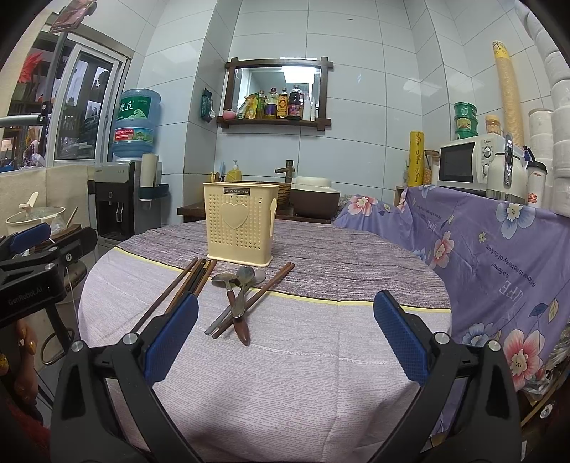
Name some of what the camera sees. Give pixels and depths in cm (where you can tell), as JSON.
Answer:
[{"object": "floral-covered counter", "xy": [499, 242]}, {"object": "microwave", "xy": [463, 166], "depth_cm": 73.0}, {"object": "table", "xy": [285, 374], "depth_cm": 17.0}]

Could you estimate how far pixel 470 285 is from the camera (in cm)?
49.9

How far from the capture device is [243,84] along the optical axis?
4.350 ft

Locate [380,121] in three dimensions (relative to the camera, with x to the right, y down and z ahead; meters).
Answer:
(0.653, -0.751, 1.281)

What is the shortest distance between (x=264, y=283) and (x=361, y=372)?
22.1 cm

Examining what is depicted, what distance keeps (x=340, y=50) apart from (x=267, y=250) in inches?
63.67

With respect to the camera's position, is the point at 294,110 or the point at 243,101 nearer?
the point at 294,110

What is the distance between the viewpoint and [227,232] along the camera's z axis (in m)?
0.417

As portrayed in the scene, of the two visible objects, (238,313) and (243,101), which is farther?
(243,101)

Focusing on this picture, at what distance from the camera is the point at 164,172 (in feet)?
3.600

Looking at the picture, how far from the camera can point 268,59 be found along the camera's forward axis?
3.957 ft

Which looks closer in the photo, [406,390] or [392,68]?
[406,390]

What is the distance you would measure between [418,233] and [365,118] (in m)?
0.858

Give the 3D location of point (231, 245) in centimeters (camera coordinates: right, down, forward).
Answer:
(-10.9, 3.2, 42.3)

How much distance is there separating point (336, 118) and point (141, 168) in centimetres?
122.3

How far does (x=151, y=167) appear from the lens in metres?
0.893

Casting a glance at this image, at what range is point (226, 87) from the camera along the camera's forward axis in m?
1.311

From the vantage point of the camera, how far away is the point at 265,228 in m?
0.402
